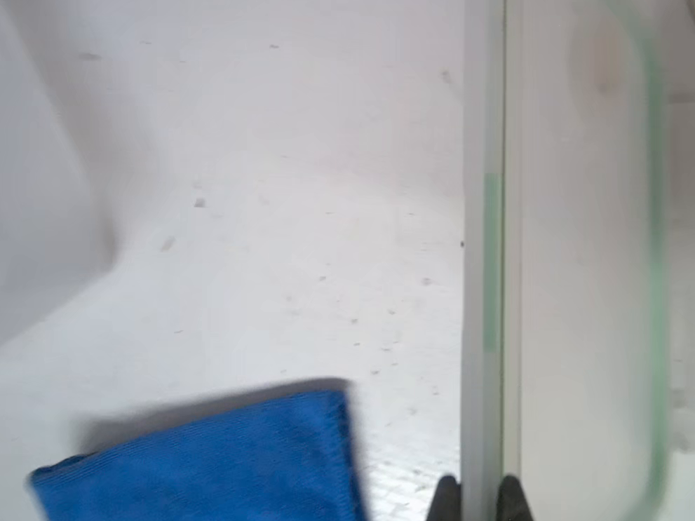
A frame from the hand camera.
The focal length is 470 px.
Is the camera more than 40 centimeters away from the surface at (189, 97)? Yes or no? No
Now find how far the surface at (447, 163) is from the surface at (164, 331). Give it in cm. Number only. 17.4
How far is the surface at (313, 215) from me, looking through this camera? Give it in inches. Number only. 10.3
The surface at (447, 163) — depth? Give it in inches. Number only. 9.2
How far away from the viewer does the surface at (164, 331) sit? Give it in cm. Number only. 29.0
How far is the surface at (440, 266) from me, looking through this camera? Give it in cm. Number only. 23.7
